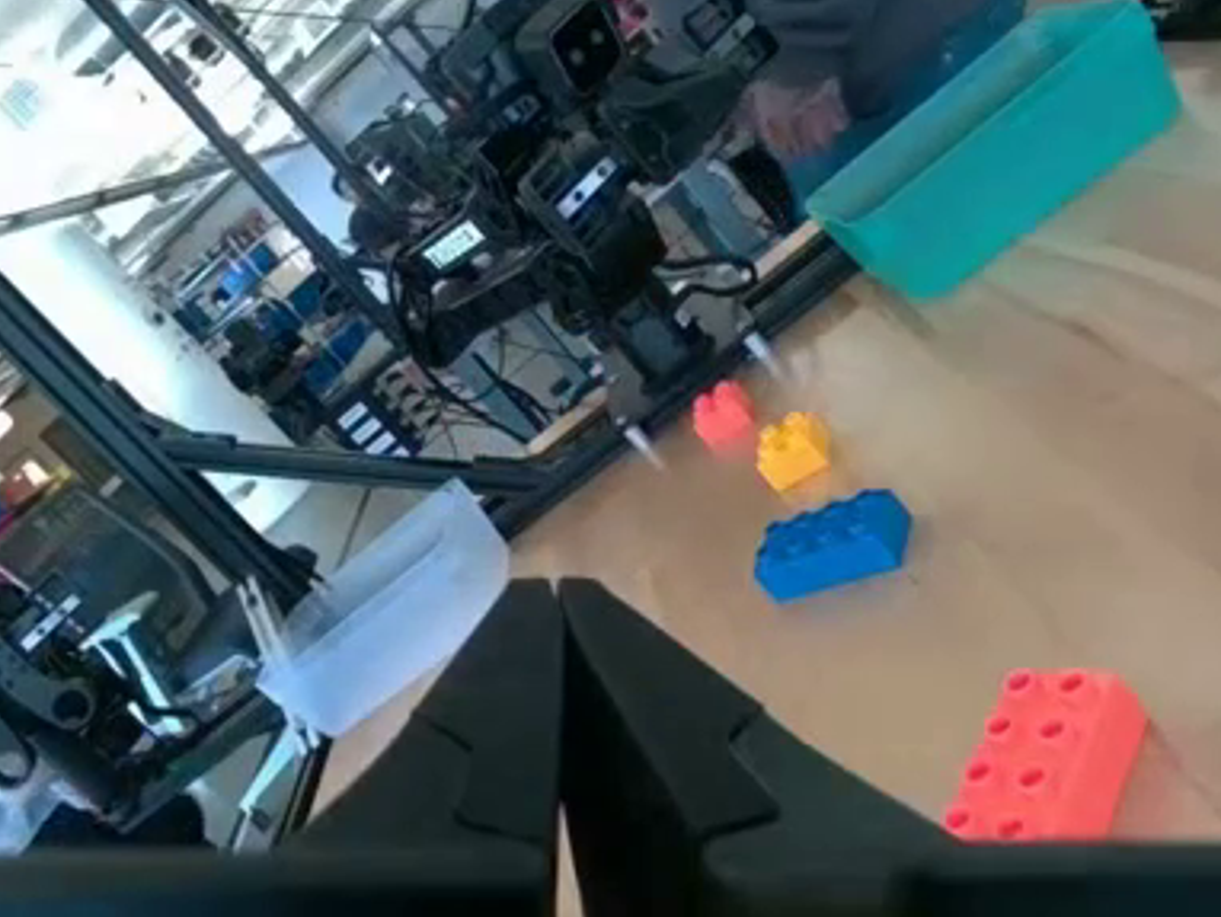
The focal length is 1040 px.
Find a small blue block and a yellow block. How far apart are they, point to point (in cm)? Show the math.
Small blue block: at (839, 544), depth ≈ 43.8 cm
Yellow block: at (797, 439), depth ≈ 54.5 cm
Gap across the image ≈ 4.8 cm
Depth gap = 54.5 − 43.8 = 10.7 cm
Straight-line distance = √(gap across the image² + depth gap²) = √(4.8² + 10.7²) = 11.7 cm
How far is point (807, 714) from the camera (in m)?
0.40
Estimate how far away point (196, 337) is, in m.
4.39
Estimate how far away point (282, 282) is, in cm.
450.9
